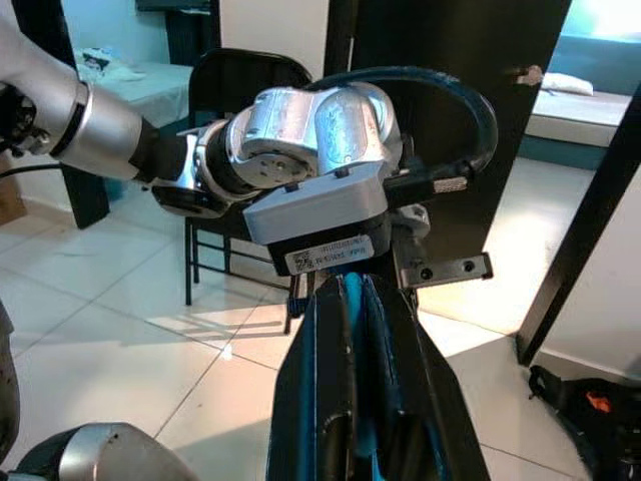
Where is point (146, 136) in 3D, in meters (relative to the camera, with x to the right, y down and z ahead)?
(-0.147, -0.086, 0.341)

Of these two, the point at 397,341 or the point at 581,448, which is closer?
the point at 397,341

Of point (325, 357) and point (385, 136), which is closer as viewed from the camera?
point (325, 357)

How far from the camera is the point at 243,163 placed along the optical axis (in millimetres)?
317

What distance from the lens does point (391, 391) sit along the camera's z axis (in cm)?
6.6

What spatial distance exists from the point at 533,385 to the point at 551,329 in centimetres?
16.7

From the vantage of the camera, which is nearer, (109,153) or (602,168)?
(109,153)

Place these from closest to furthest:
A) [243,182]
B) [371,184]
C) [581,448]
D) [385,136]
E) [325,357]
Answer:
[325,357], [371,184], [385,136], [243,182], [581,448]

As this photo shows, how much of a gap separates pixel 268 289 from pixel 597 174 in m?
1.07

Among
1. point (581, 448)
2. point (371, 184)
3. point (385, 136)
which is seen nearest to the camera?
point (371, 184)

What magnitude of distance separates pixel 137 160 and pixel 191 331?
1060mm

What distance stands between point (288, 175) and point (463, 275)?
169mm

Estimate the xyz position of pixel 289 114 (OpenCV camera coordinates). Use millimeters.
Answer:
(-20, -84, 273)

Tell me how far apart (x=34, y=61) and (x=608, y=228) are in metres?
1.20

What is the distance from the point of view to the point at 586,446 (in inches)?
39.02

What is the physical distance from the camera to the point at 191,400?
109.7 centimetres

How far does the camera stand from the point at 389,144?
10.04 inches

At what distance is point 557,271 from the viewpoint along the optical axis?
3.717ft

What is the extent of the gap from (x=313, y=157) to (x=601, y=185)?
1044 mm

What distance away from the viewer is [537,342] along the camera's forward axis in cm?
115.5

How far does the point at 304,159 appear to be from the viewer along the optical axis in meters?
0.28

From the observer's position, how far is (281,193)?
16.1 centimetres

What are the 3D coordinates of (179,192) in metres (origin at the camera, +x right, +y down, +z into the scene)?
(-0.129, -0.042, 0.368)
